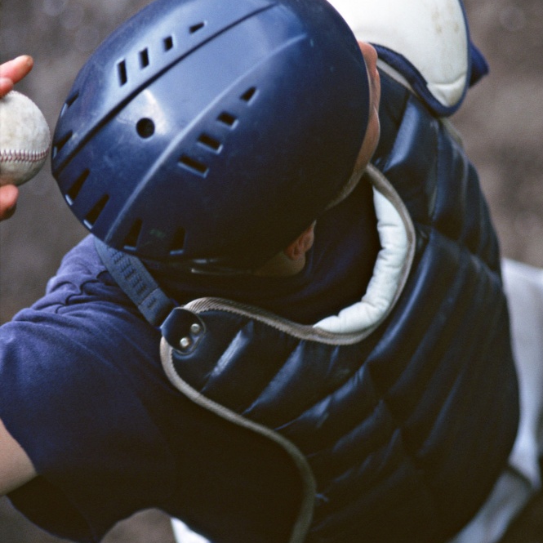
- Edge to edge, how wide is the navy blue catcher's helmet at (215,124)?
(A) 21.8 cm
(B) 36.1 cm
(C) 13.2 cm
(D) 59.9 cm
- (A)
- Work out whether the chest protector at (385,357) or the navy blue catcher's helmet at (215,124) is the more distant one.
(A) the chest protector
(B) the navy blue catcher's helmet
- (A)
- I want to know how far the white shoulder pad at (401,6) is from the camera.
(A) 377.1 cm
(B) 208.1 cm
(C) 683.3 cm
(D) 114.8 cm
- (D)
